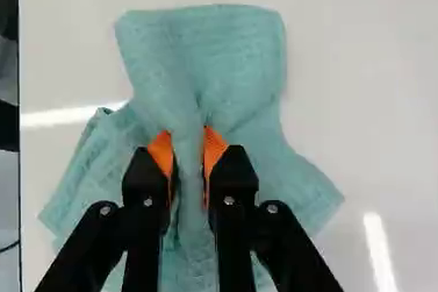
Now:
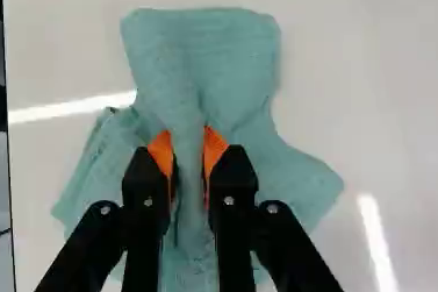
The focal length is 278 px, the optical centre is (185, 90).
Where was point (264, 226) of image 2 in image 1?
on the gripper
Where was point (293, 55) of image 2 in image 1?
[338, 124]
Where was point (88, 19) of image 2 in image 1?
[112, 72]
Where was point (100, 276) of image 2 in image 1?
on the gripper
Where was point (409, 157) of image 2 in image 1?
out of view
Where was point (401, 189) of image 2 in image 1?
out of view
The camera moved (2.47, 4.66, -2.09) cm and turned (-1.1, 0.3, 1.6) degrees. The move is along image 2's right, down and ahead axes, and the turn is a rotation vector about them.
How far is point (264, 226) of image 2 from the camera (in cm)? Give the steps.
In image 1: it moves with the camera, so can't triangulate
Depth: about 11.8 cm
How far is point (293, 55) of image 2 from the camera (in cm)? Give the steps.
In image 1: (338, 124)
Lens distortion: small
With the camera's turn undone = (338, 124) rotated by (1.1, -0.3, -1.6) degrees = (337, 114)
Shift in y = 114 - 55 = 59 px
Pixels from centre = 114 - 90 = 24 px
Depth = (focal length * move down - pixels from centre * move ahead) / shift = (278 * 4.66 - 24 * (-2.09)) / 59 = (1295.48 - (-50.16)) / 59 = 1345.64 / 59 = 22.8 cm
